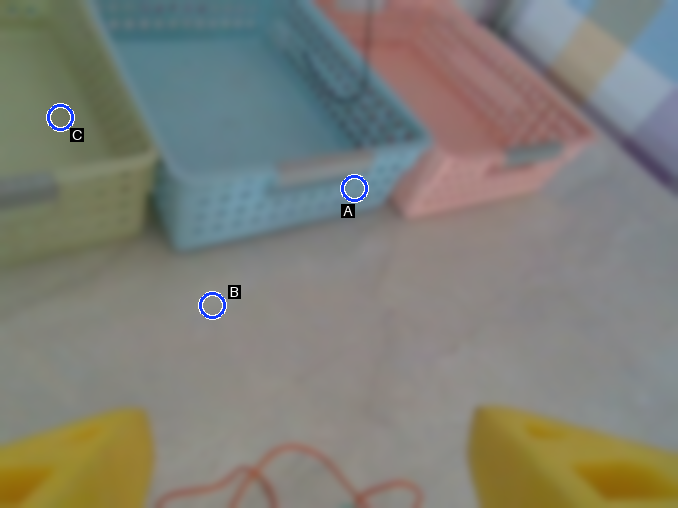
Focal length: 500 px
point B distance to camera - 0.334 m
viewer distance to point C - 0.390 m
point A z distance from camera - 0.394 m
